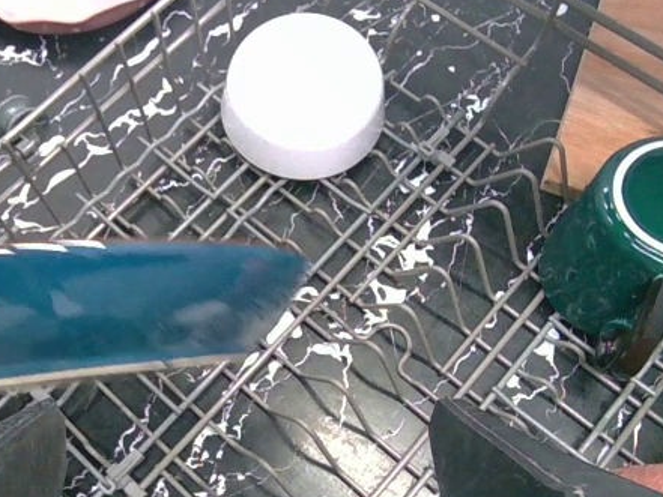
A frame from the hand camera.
Tell me whether the white bowl seen at (302,98) is left or right of the end effector. -> right
how far is the green mug seen at (657,236) away from the gripper tips -> ~10.2 in
Quick check: fingertips to the white bowl seen at (302,98), along the approach axis, how far? -> ~10.9 in
